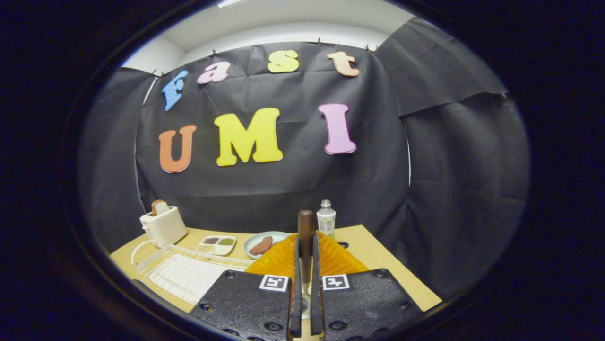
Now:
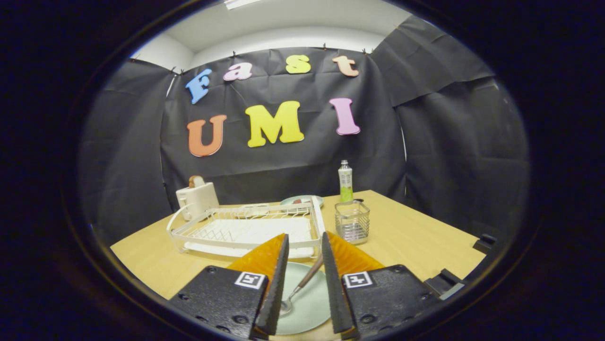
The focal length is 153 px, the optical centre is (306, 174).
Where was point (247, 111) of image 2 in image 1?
[217, 121]
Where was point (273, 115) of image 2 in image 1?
[246, 127]
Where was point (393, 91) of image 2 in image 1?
[400, 96]
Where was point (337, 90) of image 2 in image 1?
[330, 94]
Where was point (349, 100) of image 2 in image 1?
[344, 107]
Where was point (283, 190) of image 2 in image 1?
[256, 220]
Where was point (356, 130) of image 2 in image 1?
[351, 147]
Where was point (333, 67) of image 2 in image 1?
[328, 65]
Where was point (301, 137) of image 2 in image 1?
[279, 156]
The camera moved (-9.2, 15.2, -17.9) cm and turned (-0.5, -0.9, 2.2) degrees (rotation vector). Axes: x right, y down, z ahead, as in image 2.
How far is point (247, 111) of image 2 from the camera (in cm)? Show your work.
Same point in image 1: (217, 121)
Lens distortion: too large to triangulate
Depth ≈ 83.4 cm
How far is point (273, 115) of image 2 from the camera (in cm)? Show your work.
Same point in image 1: (246, 127)
Lens distortion: too large to triangulate
Depth ≈ 86.0 cm
